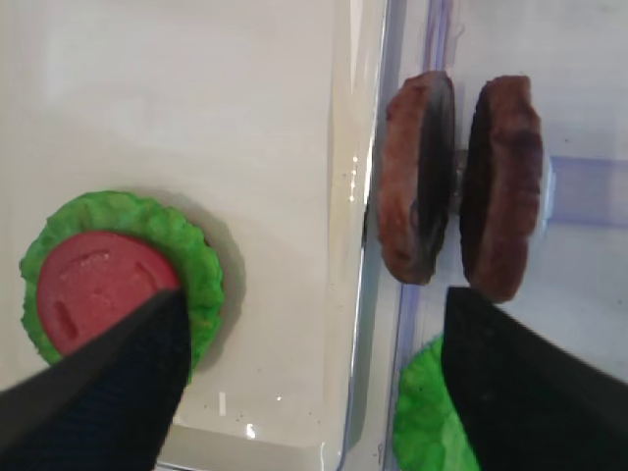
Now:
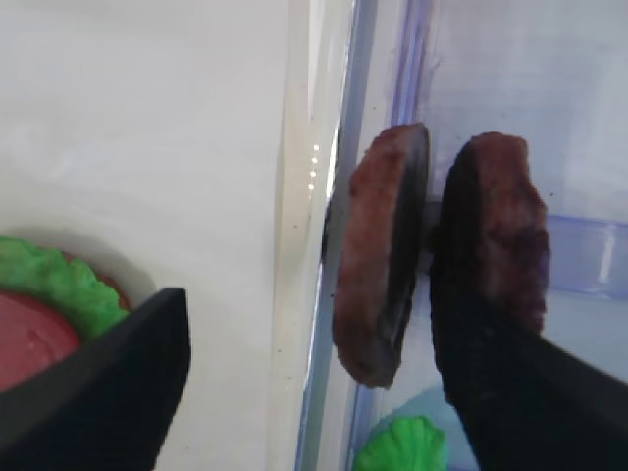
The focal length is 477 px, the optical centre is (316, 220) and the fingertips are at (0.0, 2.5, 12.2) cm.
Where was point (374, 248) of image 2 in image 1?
[406, 154]
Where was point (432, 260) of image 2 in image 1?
[461, 200]
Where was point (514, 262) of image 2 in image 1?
[514, 156]
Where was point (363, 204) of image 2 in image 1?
[397, 124]
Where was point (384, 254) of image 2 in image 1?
[414, 158]
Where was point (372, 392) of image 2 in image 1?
[414, 320]
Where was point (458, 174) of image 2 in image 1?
[477, 115]
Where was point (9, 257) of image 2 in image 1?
[117, 207]
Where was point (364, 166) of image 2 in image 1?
[397, 97]
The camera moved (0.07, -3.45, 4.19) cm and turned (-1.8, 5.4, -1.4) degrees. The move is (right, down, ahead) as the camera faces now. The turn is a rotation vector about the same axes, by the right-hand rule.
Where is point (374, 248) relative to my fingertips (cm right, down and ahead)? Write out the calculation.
In image 1: (406, 154)
Lens distortion: small
With the camera's turn undone = (406, 154) rotated by (1.8, -5.4, 1.4) degrees = (362, 141)
Shift in y = 141 - 248 = -107 px
Pixels from centre = 141 - 220 = -79 px
Depth = (focal length · move down - pixels from centre · move ahead) / shift = (477 · (-3.45) - (-79) · 4.19) / (-107) = (-1645.65 - (-331.01)) / (-107) = -1314.64 / (-107) = 12.3 cm
Right of the camera = (x - centre x) · depth / focal length = (374 - 316) · 12.3 / 477 = 1.5 cm
Down from the camera = (y - centre y) · depth / focal length = (248 - 220) · 12.3 / 477 = 0.7 cm
Offset = (right, down, depth) - fingertips = (1.5, 0.7, 12.3) - (0.0, 2.5, 12.2) = (1.5, -1.8, 0.1) cm
Between the fingers? maybe
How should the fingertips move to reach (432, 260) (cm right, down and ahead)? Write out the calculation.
In image 1: (461, 200)
Lens distortion: small
With the camera's turn undone = (461, 200) rotated by (1.8, -5.4, 1.4) degrees = (414, 189)
Shift in y = 189 - 260 = -71 px
Pixels from centre = 189 - 220 = -31 px
Depth = (focal length · move down - pixels from centre · move ahead) / shift = (477 · (-3.45) - (-31) · 4.19) / (-71) = (-1645.65 - (-129.89)) / (-71) = -1515.76 / (-71) = 21.3 cm
Right of the camera = (x - centre x) · depth / focal length = (432 - 316) · 21.3 / 477 = 5.2 cm
Down from the camera = (y - centre y) · depth / focal length = (260 - 220) · 21.3 / 477 = 1.8 cm
Offset = (right, down, depth) - fingertips = (5.2, 1.8, 21.3) - (0.0, 2.5, 12.2) = (5.2, -0.7, 9.1) cm
Between the fingers? no
